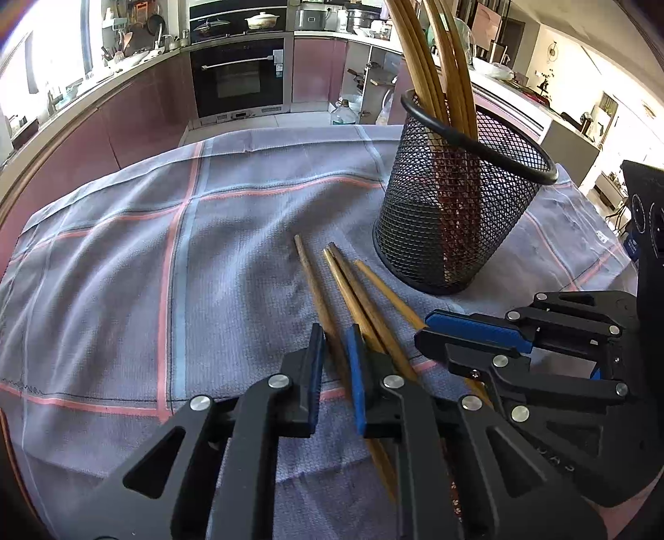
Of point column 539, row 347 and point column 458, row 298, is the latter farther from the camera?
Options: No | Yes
Yes
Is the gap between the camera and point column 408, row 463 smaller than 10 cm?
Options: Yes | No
Yes
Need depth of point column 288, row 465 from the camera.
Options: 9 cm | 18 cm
9 cm
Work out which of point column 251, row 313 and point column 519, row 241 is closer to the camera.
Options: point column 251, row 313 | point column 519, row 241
point column 251, row 313
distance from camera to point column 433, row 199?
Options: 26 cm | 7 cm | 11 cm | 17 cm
11 cm
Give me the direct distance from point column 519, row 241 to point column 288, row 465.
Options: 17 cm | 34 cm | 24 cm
24 cm
